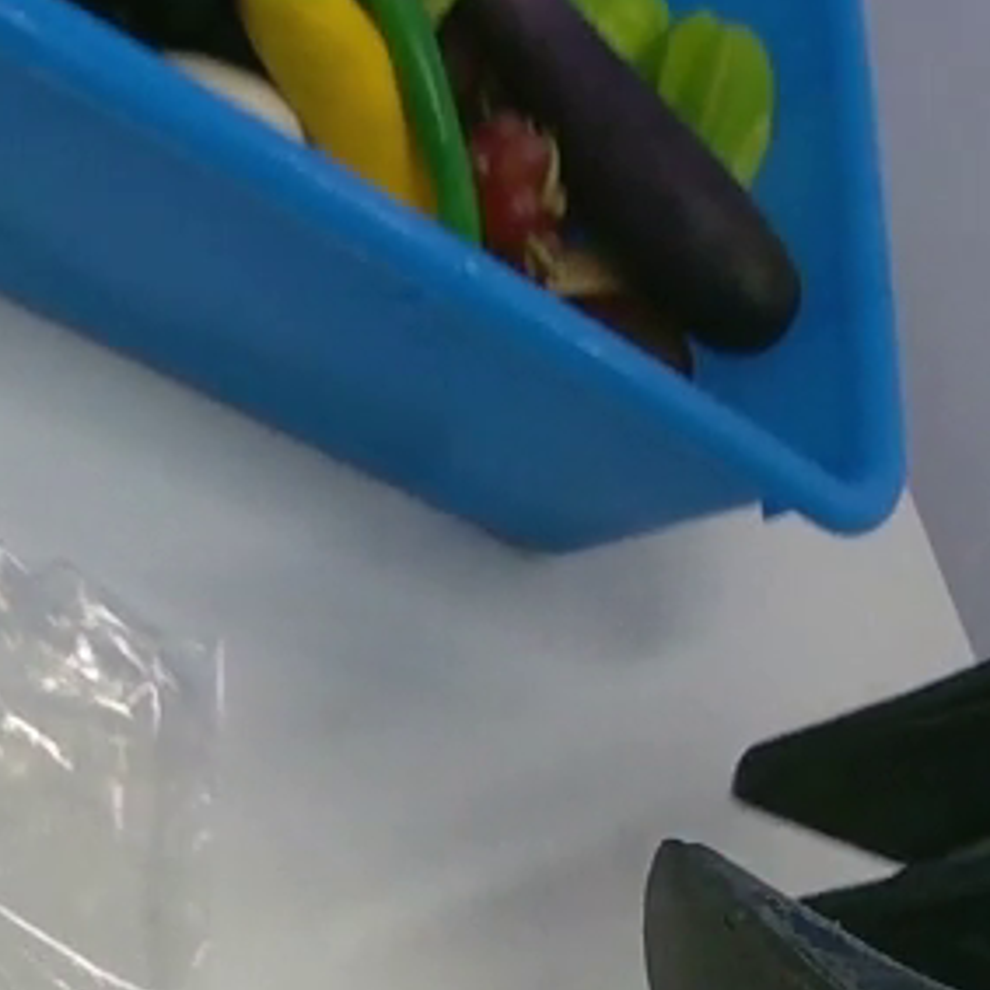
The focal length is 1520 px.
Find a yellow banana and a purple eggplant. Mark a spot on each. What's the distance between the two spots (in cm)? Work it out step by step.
Yellow banana: pixel (344, 54), depth ≈ 46.0 cm
Purple eggplant: pixel (641, 141), depth ≈ 52.1 cm
Offset in the image plane ≈ 10.3 cm
Depth offset = 52.1 - 46.0 = 6.1 cm
Distance = sqrt(offset in the image plane^2 + depth offset^2) = sqrt(10.3^2 + 6.1^2) = 12.0 cm
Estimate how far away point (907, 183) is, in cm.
76.3
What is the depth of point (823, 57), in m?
0.564
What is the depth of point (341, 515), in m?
0.510
